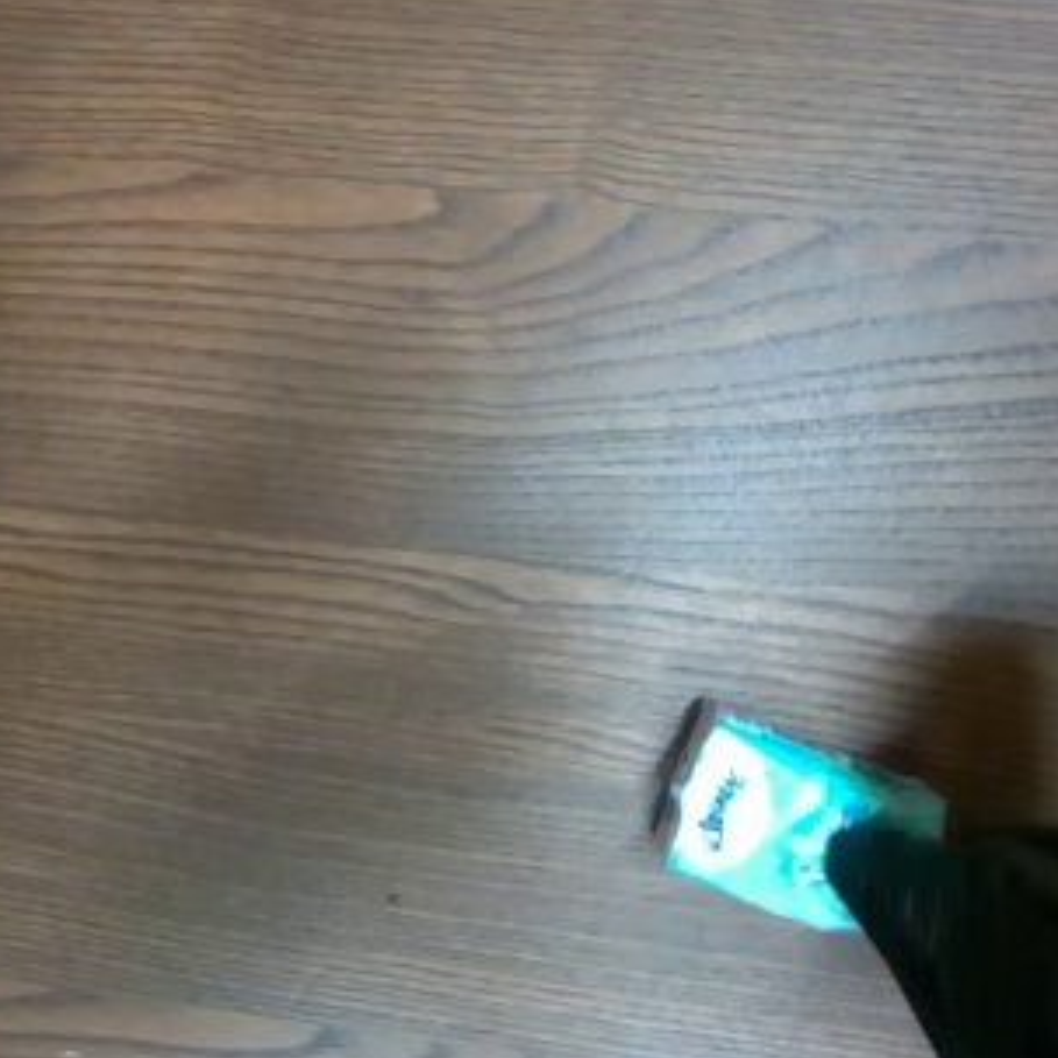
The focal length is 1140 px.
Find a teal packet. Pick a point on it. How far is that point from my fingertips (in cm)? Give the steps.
Where the fingertips would meet: pixel (396, 887), depth: about 9.5 cm
Teal packet: pixel (762, 794), depth: about 34.4 cm
Ahead = object depth - fingertip depth = 34.4 - 9.5 = 24.9 cm
Right of the fingertips: about 10.9 cm
Down from the fingertips: about 6.0 cm
Distance = sqrt(ahead^2 + right^2 + down^2) = sqrt(24.9^2 + 10.9^2 + 6.0^2) = 27.8 cm
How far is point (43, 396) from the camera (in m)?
0.395
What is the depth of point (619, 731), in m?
0.375
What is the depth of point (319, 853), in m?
0.382
